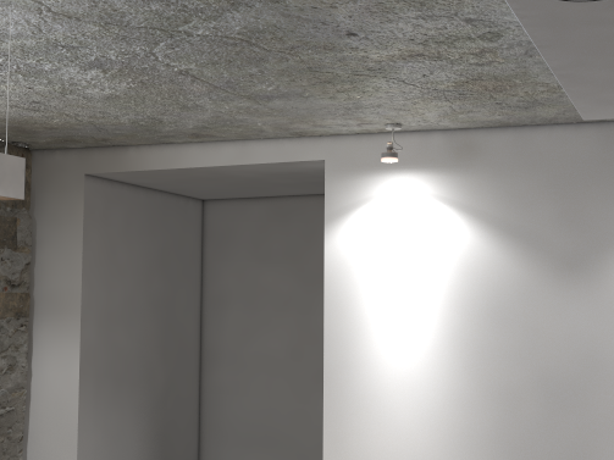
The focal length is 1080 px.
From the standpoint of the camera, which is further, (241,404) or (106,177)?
(241,404)

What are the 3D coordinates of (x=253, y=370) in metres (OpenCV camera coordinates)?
(-0.32, 0.85, 6.59)

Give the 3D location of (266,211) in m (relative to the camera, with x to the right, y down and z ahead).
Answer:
(-0.25, -0.11, 6.63)

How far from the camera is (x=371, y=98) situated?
13.6ft

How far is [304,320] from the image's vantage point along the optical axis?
6.50 m

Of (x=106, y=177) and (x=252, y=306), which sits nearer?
(x=106, y=177)

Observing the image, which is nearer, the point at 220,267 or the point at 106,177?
the point at 106,177

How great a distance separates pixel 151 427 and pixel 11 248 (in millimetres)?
1388

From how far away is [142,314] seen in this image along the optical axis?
6047 mm

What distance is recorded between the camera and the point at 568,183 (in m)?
4.66

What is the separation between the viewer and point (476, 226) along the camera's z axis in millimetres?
4789

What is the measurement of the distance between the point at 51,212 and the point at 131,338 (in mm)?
845

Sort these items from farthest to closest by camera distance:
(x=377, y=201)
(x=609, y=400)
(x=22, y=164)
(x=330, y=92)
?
(x=377, y=201), (x=609, y=400), (x=330, y=92), (x=22, y=164)

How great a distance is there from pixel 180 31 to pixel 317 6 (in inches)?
19.7

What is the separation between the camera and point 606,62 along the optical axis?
2922 mm

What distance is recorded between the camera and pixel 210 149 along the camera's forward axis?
5277 millimetres

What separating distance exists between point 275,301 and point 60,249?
152cm

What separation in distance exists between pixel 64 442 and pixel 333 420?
1.43 meters

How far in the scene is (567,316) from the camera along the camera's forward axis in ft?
15.2

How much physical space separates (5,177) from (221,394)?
3.98 m

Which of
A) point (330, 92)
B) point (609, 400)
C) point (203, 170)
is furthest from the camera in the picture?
point (203, 170)

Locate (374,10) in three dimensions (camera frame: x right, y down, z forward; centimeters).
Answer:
(18, -60, 293)

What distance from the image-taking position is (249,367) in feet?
21.6
